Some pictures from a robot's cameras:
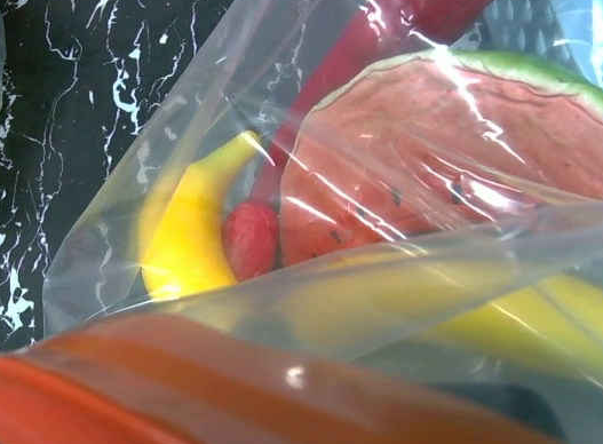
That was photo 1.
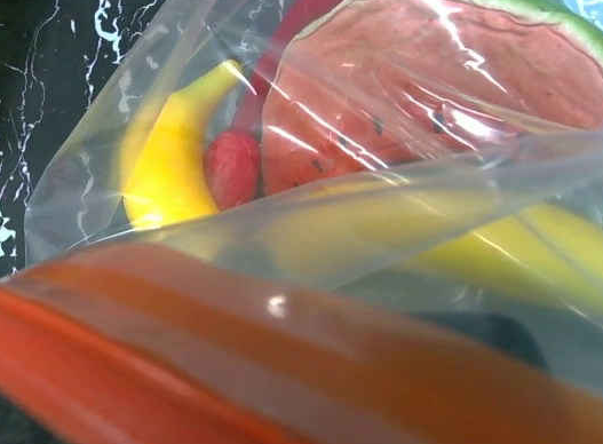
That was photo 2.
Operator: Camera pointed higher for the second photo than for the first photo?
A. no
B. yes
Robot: A.
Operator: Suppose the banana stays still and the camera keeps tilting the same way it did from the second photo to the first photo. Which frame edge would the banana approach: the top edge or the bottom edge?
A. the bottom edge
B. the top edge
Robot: A.
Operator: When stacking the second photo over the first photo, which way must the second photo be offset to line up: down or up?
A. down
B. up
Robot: A.
